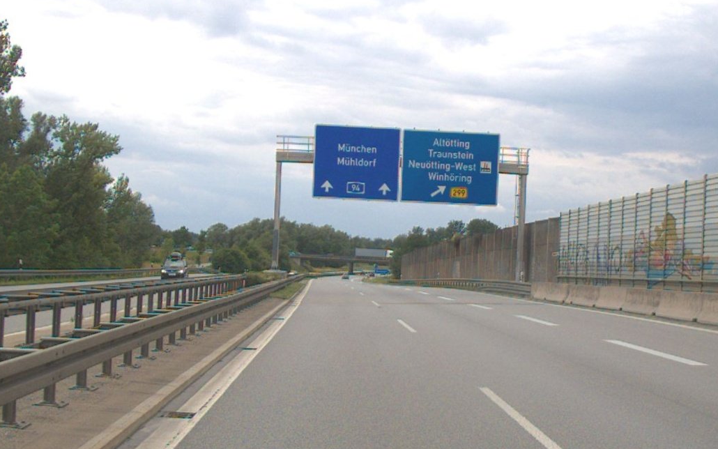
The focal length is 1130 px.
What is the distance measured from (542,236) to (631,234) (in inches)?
839

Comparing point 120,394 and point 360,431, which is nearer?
point 360,431

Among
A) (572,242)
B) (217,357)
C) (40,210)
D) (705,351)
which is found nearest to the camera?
(217,357)

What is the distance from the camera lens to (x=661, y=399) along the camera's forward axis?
1335 centimetres

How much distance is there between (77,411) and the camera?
10557mm

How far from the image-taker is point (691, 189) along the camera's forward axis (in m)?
37.0

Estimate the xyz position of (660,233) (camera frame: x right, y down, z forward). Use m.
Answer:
(10.82, 0.33, 40.28)

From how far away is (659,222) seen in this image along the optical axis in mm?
40631

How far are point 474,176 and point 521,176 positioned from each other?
121 inches

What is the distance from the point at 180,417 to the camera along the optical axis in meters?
11.4

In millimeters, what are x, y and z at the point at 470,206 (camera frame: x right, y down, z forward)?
(6810, -1072, 68942)

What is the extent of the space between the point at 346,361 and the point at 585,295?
29155 mm

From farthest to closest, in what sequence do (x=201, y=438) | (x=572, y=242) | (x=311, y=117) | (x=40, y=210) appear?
(x=40, y=210) → (x=311, y=117) → (x=572, y=242) → (x=201, y=438)

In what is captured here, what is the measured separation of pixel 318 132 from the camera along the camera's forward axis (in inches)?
2700

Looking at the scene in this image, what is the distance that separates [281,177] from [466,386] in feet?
179

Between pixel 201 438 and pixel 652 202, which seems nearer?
pixel 201 438

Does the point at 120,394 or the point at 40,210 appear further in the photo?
the point at 40,210

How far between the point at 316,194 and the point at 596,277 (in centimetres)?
2356

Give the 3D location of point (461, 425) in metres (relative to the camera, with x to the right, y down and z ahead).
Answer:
(1.01, 1.89, 11.02)

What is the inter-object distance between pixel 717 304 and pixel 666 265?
372 inches

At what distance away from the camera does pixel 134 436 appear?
32.6 ft

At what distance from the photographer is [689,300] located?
32.5 m

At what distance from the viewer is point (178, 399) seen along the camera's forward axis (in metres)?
12.6
